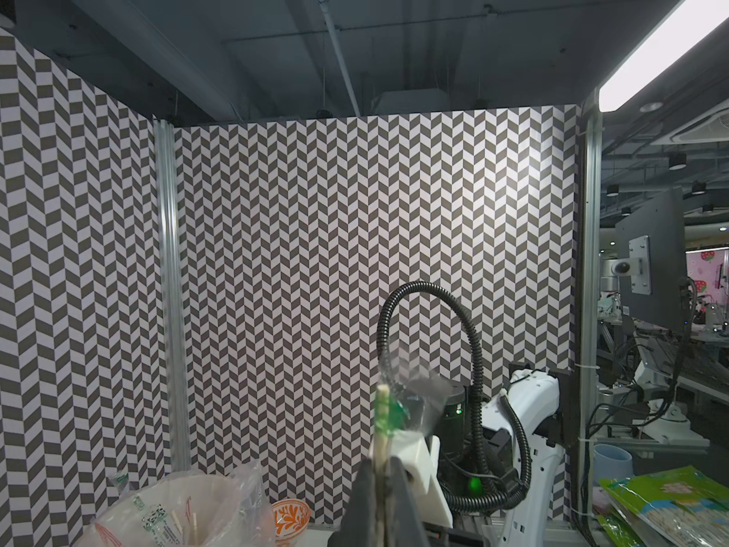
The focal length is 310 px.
Of point (x=14, y=239) and point (x=89, y=382), which is a longer way from the camera? point (x=89, y=382)
For point (x=211, y=492) and point (x=342, y=193), whose distance to the camera is larger? point (x=342, y=193)
Estimate how far from the lens point (x=70, y=516) is. Use centimetres. 52.1
I'd like the distance from the camera to point (x=499, y=344). Use centimetres. 68.7
What depth would a depth sensor at the camera report for point (x=25, y=268)? Use centimetres. 48.4
